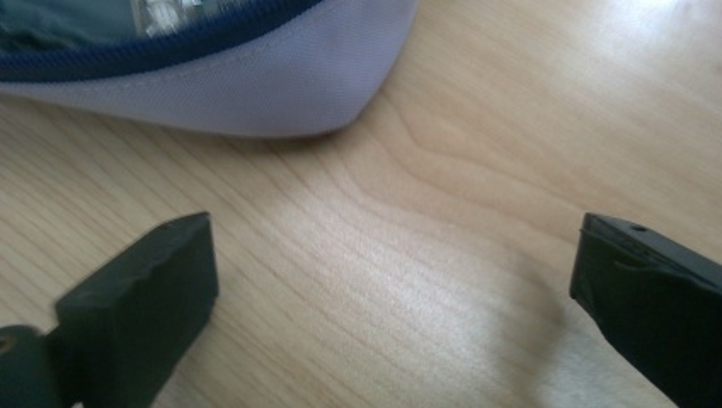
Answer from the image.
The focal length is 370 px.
Along the camera's viewing axis, pixel (223, 121) is 3.8 in out.
In the depth comparison of pixel (223, 390) and pixel (157, 133), the closer one is pixel (223, 390).
From the viewpoint of this photo, pixel (145, 254) is 2.6 in away.
The real-world distance between pixel (157, 133) and pixel (223, 121) is approximately 1.4 in.
The camera is separated from pixel (256, 313) by 3.8 in.
Measured from the camera, pixel (109, 192) is 4.2 in away.
The z-distance from the camera to pixel (627, 60) is 5.6 in.
